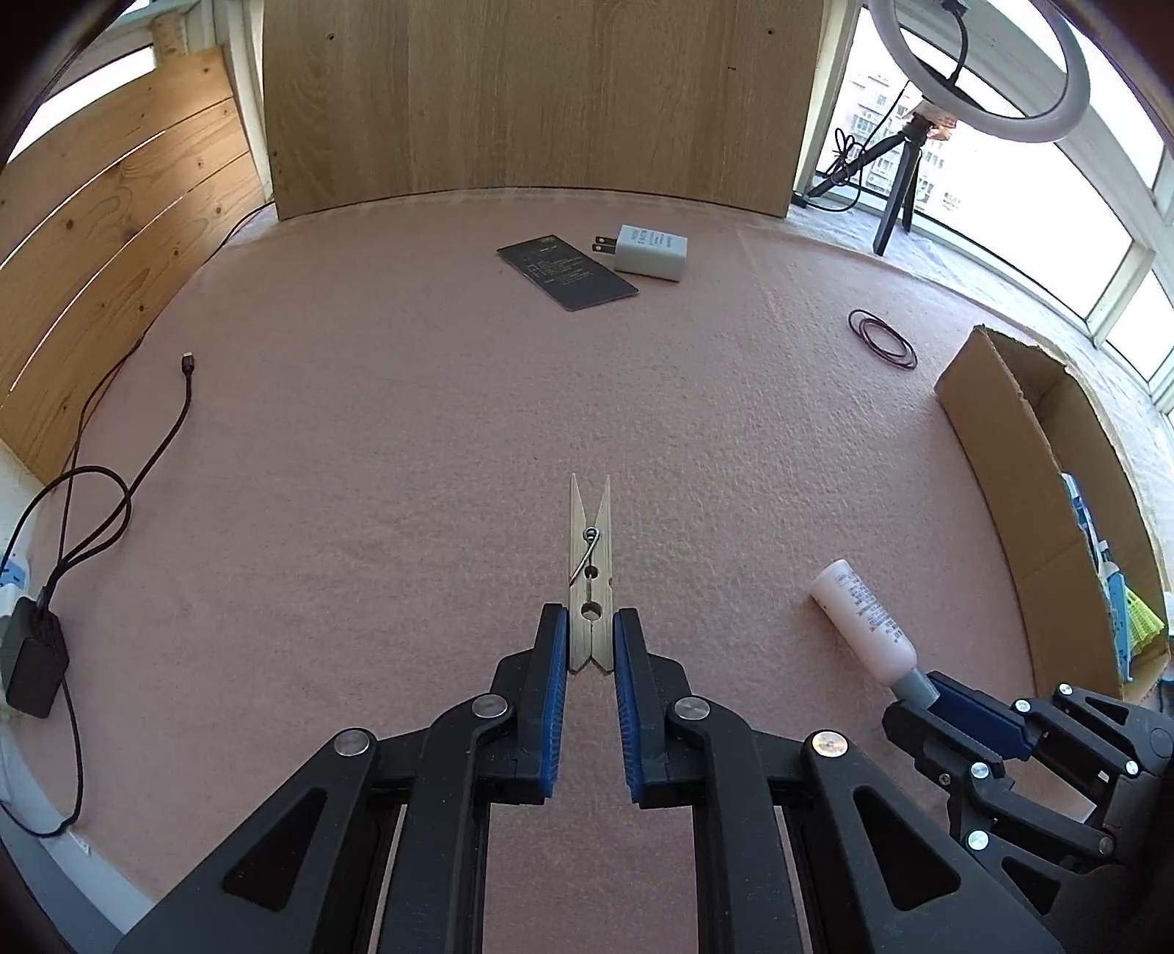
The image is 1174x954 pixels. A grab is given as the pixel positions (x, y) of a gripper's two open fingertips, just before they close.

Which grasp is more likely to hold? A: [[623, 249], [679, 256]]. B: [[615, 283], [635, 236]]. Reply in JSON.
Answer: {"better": "B", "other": "too_narrow"}

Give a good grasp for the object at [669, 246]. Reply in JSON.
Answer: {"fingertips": [[586, 264], [710, 273]]}

